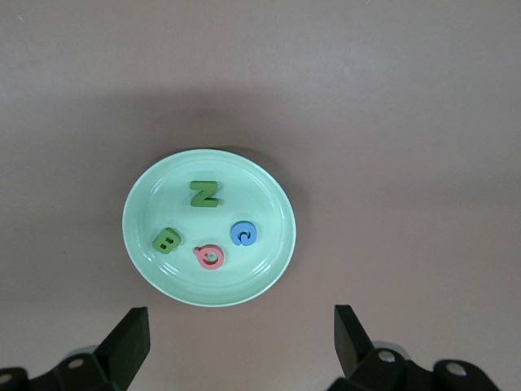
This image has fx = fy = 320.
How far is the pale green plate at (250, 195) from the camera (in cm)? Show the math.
True span: about 19.7 cm
Edge pixels: (126, 200), (291, 255)
Span in pixels = sqrt((291 - 126)^2 + (255 - 200)^2) = 174 px
Distance from the camera = focal length * true span / span in pixels = 320 * 19.7 / 174 = 36.2 cm
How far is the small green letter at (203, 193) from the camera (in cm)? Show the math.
True span: about 3.0 cm
Edge pixels: (203, 181), (203, 206)
Span in pixels = 206 - 181 = 25 px
Distance from the camera = focal length * true span / span in pixels = 320 * 3.0 / 25 = 38.4 cm
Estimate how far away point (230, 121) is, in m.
0.346
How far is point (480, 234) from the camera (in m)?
0.387
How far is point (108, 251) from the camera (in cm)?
39.8
